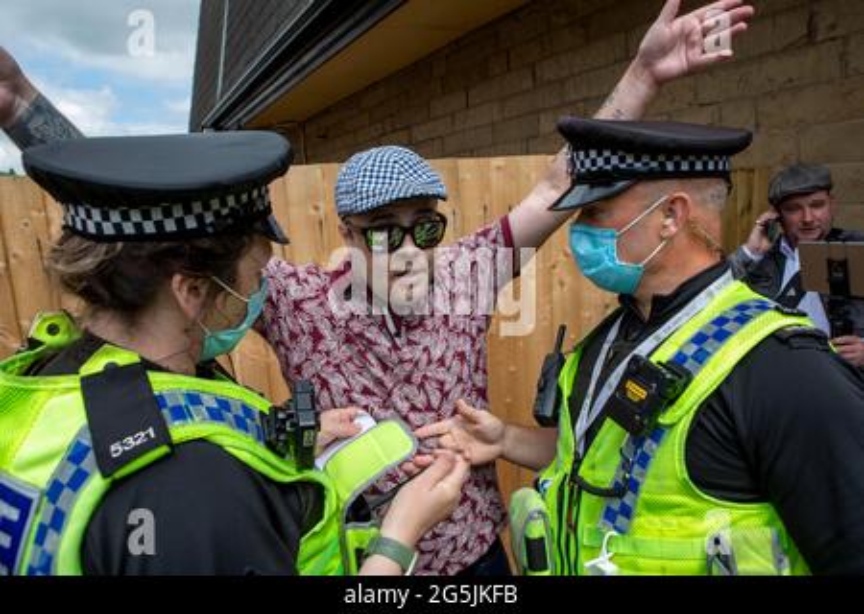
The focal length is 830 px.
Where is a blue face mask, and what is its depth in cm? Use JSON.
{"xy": [607, 256], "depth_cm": 108.2}
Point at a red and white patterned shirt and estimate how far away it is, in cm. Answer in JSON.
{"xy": [400, 371], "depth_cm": 120.5}
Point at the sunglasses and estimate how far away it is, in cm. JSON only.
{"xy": [398, 235], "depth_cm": 117.6}
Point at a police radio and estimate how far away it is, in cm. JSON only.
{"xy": [550, 384], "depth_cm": 119.4}
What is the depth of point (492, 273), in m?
1.311
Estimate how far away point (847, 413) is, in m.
0.846
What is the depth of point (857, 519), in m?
0.838
